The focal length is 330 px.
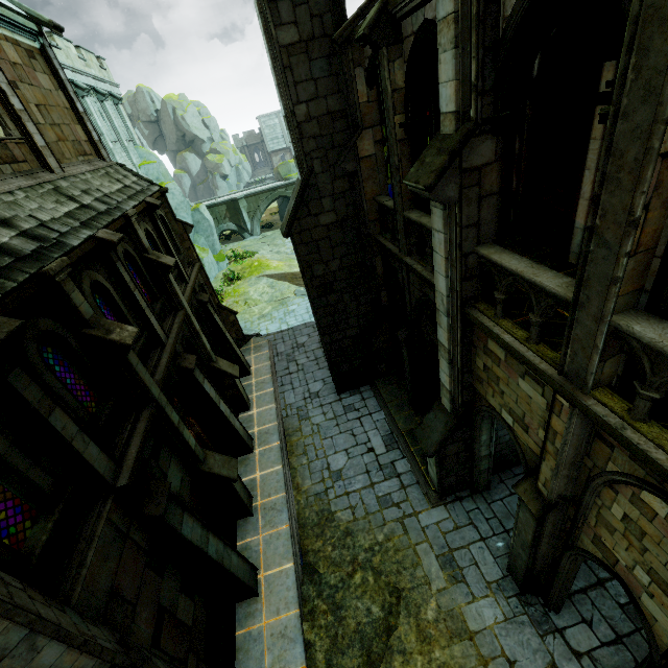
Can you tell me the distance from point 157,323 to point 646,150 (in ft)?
35.9

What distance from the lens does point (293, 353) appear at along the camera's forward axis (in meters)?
18.7

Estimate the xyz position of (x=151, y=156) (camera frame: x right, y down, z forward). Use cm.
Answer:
(-1443, -1410, 2647)

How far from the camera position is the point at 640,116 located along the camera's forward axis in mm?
2926

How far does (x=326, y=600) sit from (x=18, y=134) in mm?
14609

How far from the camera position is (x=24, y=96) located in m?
9.43

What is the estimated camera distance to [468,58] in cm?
470

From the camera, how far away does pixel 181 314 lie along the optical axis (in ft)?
38.9

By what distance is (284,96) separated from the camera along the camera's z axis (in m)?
9.28

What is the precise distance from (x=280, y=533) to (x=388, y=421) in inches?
220

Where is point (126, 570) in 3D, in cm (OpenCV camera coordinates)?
(-361, 412, 582)

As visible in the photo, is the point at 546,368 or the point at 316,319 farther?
the point at 316,319

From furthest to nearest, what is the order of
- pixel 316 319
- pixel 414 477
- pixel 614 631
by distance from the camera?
pixel 316 319
pixel 414 477
pixel 614 631

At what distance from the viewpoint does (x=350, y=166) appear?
10.3m

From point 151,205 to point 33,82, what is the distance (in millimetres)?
4304

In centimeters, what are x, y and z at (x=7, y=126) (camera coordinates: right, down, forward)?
(-816, -518, 835)

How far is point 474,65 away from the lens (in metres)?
4.67

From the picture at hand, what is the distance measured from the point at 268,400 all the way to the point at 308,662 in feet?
30.4

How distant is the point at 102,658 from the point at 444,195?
8.12 m

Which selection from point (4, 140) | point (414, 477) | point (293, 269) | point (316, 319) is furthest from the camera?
point (293, 269)

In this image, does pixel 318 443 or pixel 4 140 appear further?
pixel 318 443

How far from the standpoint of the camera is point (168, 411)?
8.52 metres

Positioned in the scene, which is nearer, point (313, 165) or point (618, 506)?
point (618, 506)
